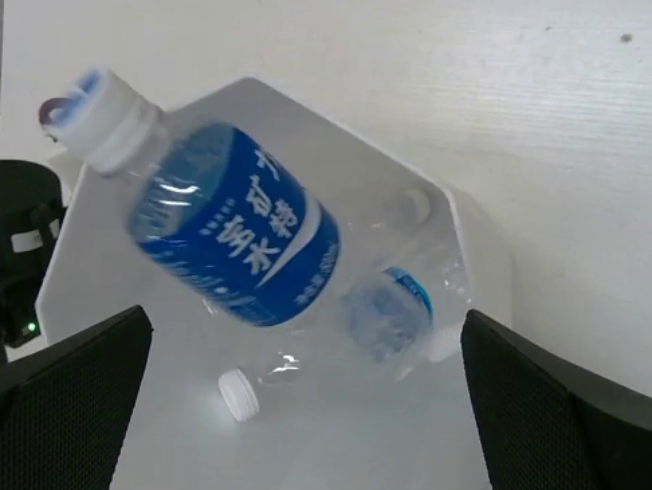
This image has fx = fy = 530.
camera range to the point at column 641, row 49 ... 37.6 centimetres.
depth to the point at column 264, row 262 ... 19.7 centimetres.
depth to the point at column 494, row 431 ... 11.9 centimetres.
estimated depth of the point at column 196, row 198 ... 18.1 centimetres.
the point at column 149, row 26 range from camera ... 56.5 centimetres.
